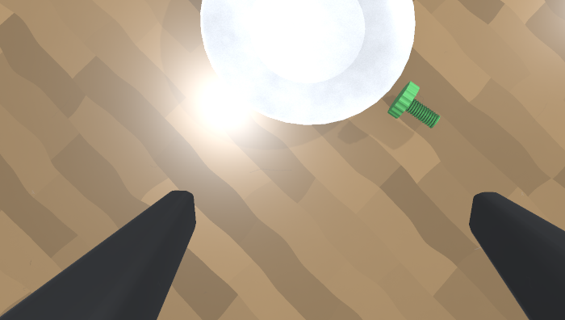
Q: How distant is the bolt at (412,106) from the plate at (307,37)? Roughly is fine.
A: 97mm
Q: How far back from the lens is the bolt at (412,106)? Roughly is fine.
A: 316mm
Q: Please report the distance between the lens and the plate at (307,37). Roughly is fine.
A: 335mm
Q: Give me the depth of the surface at (182,285). Roughly is fine.
A: 320mm
Q: How far is the surface at (257,188) from me, looking through this camera? Roughly is fine.
A: 327mm
Q: depth of the surface at (27,211)
Roughly is fine.
A: 324mm
